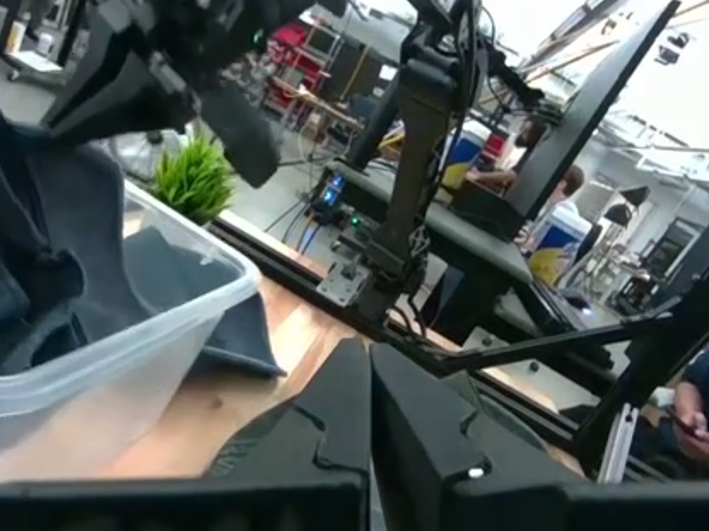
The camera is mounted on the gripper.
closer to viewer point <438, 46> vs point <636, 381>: point <438, 46>
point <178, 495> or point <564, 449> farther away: point <564, 449>
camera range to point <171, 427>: 39.5 cm
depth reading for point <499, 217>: 115.4 cm
